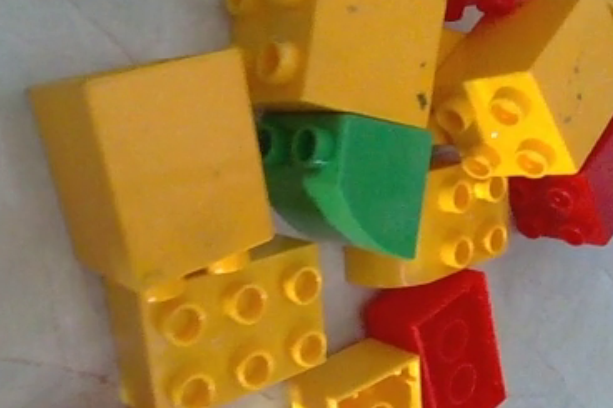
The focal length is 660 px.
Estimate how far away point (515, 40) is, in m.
0.162
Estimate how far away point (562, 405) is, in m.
0.280
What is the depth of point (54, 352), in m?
0.143
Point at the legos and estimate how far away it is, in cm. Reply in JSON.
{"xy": [342, 17], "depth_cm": 13.4}
